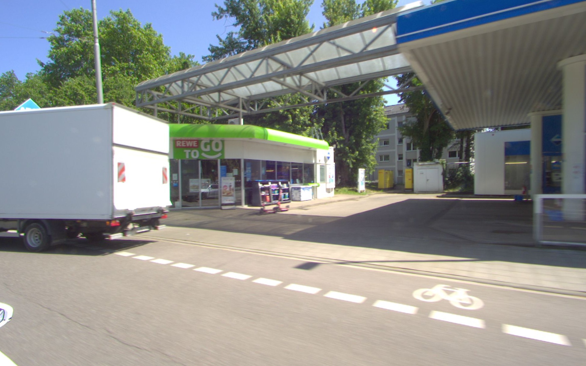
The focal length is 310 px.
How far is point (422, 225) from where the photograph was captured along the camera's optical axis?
33.1 ft

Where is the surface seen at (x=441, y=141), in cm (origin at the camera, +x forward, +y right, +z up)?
(3258, 1532, 409)

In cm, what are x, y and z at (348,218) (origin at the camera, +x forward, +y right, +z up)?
(1237, 219, -135)

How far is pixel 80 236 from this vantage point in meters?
9.72

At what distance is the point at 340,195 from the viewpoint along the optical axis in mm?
26237

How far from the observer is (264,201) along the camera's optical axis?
16.9 m

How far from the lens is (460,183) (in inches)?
1144

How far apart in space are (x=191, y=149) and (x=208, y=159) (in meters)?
0.91

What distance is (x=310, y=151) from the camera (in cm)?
2202

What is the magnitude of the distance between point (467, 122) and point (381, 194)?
12195mm

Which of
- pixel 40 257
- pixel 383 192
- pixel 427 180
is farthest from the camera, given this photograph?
pixel 383 192

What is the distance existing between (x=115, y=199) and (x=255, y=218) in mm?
6138

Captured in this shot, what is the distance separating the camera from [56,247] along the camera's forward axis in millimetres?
7809

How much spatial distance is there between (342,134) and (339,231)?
22325mm

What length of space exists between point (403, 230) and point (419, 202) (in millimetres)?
12485

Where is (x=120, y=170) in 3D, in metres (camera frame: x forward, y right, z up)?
(7.15, -3.98, 0.29)

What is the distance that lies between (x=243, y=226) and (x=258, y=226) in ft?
1.70

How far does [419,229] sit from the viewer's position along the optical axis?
30.5 feet

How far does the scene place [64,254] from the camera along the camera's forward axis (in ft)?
23.1

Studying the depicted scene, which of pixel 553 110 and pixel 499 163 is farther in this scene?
pixel 499 163

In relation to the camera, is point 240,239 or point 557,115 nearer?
point 240,239

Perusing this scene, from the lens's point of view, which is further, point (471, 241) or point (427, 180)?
point (427, 180)

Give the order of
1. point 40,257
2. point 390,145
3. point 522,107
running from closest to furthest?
point 40,257
point 522,107
point 390,145
